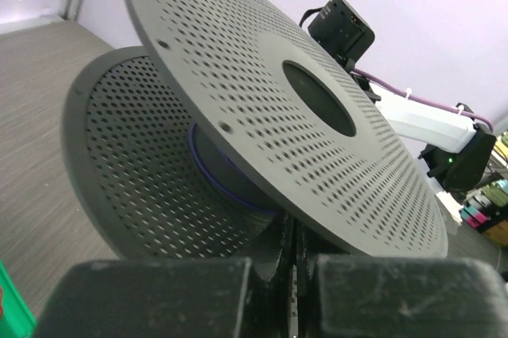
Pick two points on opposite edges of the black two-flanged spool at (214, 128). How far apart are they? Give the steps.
True span ≈ 18.8 cm
Edge pixels: (64, 129), (391, 128)
Span in pixels = √((391 - 64)² + (129 - 128)²) = 327 px
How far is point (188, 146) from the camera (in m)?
0.162
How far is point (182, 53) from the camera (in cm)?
9.1
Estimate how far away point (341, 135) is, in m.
0.145
